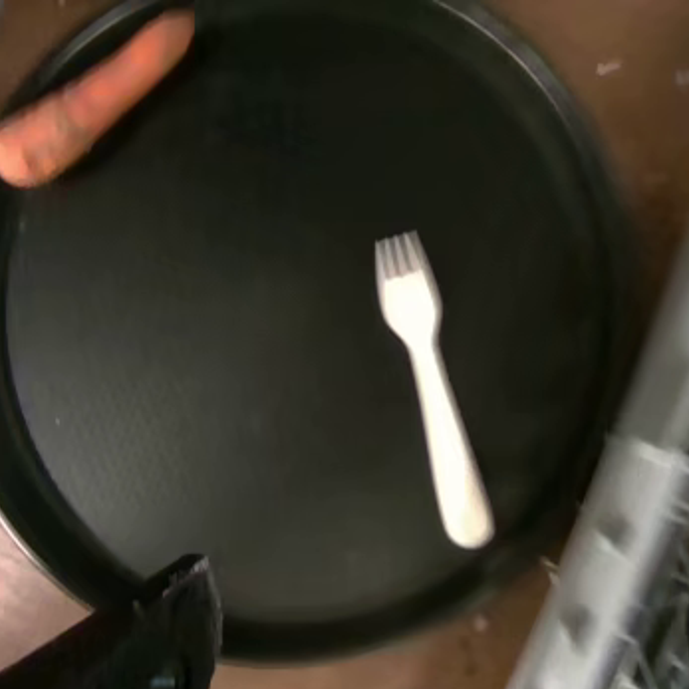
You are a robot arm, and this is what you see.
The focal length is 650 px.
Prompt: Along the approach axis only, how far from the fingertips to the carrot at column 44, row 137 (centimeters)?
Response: It's 27.4 centimeters.

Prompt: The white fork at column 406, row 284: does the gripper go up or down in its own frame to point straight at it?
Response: Move down.

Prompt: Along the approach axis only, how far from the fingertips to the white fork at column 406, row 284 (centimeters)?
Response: It's 23.4 centimeters.

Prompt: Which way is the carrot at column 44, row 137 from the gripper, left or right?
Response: Left.

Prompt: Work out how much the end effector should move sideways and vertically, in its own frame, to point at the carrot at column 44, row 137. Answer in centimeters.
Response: You'd move 20.8 centimeters to the left and 3.7 centimeters up.

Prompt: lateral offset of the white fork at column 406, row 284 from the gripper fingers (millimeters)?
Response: Probably 20 millimeters to the left.

